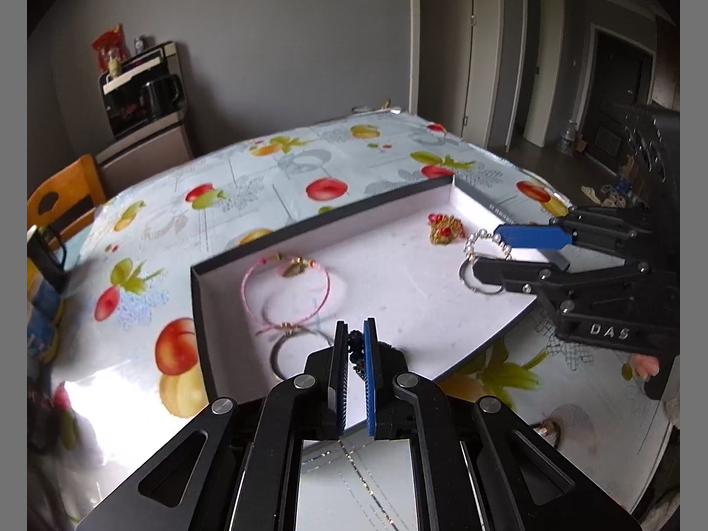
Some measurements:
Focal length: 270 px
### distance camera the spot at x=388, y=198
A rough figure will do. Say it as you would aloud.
twenty-six centimetres

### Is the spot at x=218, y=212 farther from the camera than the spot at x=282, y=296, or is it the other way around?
the spot at x=218, y=212

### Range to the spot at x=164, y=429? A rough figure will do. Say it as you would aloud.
fourteen centimetres

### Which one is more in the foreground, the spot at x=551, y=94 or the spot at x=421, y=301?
the spot at x=421, y=301

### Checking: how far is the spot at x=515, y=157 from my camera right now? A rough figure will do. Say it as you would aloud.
two hundred nine centimetres

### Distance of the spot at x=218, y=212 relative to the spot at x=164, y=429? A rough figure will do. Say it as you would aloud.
twenty-eight centimetres

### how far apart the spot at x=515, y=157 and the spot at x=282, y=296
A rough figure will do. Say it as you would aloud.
two hundred sixty-nine centimetres

